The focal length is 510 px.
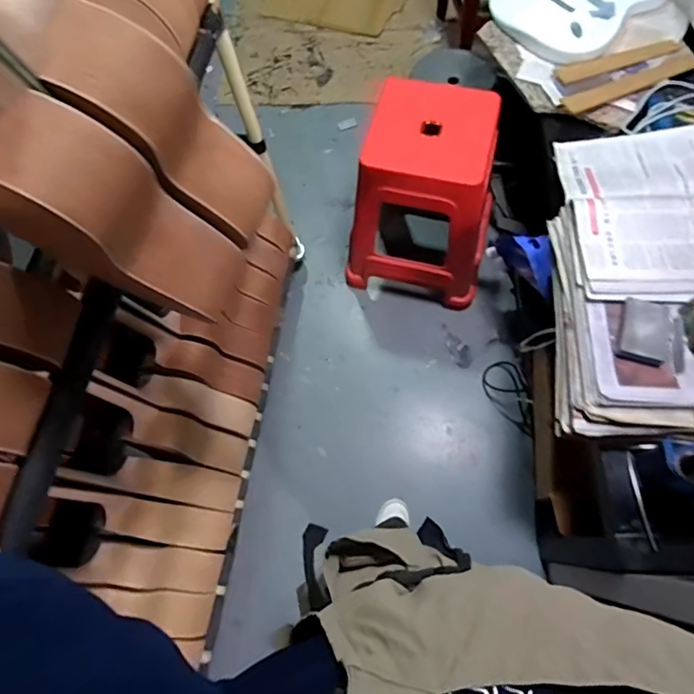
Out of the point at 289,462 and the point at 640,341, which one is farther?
the point at 289,462

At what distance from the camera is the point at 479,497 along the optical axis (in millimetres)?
1274

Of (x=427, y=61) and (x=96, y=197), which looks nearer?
(x=96, y=197)

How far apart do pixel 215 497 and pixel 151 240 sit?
0.813 metres

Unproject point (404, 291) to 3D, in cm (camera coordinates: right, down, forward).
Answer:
(16.5, -16.1, 144.3)

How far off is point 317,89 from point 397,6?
462mm

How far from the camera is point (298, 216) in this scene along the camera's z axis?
1.565 metres

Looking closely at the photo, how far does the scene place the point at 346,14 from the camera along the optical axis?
1.837 m

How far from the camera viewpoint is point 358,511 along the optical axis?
1332 millimetres

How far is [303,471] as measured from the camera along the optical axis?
1341mm

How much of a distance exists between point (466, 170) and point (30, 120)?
0.908 metres

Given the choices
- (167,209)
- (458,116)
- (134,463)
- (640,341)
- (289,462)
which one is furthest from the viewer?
(289,462)

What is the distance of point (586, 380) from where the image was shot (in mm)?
824

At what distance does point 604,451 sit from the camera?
85.1cm

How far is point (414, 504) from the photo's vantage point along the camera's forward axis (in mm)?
1317

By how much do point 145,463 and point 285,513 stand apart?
17.75 inches

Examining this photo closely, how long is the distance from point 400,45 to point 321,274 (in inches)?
37.24

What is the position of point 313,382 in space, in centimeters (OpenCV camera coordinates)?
(-9.1, 9.3, 137.7)

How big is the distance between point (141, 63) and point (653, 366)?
81.7cm

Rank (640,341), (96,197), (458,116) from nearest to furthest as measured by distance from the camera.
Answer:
(96,197), (640,341), (458,116)

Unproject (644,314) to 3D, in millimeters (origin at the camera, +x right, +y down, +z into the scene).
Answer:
(484, -54, 816)

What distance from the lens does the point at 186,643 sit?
39.03 inches
